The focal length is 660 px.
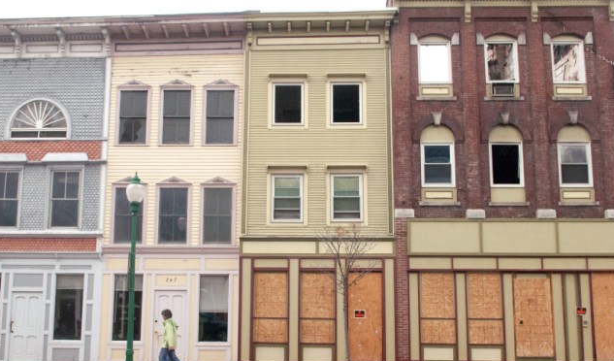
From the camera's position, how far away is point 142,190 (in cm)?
1578

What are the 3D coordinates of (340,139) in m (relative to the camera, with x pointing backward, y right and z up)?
(-19.29, 0.98, 1.20)

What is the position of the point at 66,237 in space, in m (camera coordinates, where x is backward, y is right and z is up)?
(-18.95, -6.91, -1.63)

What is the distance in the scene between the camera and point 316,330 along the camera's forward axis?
59.9 feet

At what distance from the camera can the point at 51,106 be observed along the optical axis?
19.9 m

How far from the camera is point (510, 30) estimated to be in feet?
64.5

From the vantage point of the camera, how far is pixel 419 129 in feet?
62.8

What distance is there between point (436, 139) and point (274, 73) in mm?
5122

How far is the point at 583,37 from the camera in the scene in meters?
19.7

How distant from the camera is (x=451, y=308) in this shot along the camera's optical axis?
1824 cm

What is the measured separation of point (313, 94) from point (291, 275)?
5322 millimetres

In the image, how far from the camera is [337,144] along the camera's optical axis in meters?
19.3

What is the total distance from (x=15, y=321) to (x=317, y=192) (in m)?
9.36

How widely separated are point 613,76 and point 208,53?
1190cm

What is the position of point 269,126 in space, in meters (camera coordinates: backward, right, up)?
(-19.39, -1.11, 1.58)

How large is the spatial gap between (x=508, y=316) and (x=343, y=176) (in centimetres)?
594

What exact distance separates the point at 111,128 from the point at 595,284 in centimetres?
1443

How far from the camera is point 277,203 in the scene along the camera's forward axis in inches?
752
